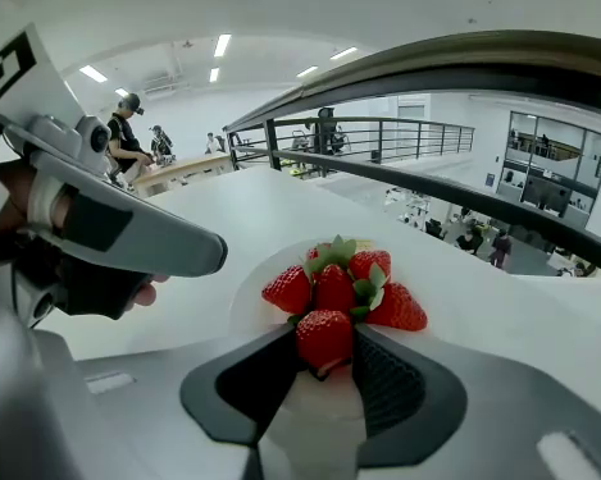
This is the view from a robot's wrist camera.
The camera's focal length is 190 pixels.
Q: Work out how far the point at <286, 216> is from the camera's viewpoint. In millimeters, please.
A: 303
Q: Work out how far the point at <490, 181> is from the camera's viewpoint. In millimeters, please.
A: 4765
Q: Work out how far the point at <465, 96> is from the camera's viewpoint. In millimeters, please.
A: 3879
